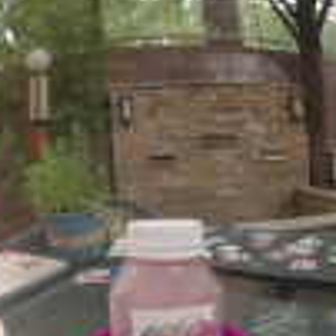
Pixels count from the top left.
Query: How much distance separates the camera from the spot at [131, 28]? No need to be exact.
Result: The depth is 315 cm.
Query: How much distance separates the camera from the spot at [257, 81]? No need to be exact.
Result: The depth is 330 cm.
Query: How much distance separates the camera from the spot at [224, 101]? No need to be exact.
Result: The depth is 320 cm.
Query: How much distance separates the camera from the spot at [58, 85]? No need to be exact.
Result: The depth is 267 cm.
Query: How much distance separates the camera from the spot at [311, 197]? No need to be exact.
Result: The depth is 290 cm.
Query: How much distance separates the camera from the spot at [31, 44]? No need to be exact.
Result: The depth is 265 cm.
